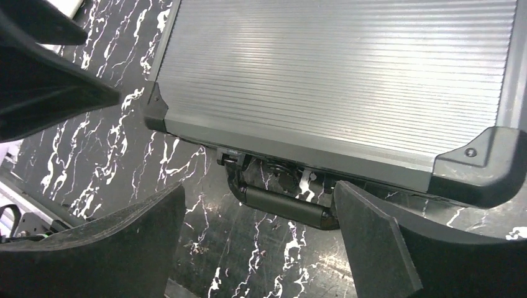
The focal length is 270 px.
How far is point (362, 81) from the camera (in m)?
0.202
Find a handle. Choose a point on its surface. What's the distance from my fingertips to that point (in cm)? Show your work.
Where the fingertips would meet: at (260, 186), depth ≈ 14.9 cm
Handle: at (308, 213), depth ≈ 27.5 cm
Ahead = object depth - fingertip depth = 27.5 - 14.9 = 12.6 cm
Right of the fingertips ≈ 4.7 cm
Down from the fingertips ≈ 4.4 cm
Straight-line distance = √(ahead² + right² + down²) = √(12.6² + 4.7² + 4.4²) = 14.1 cm
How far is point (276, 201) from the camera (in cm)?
28.9
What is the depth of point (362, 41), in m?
0.208
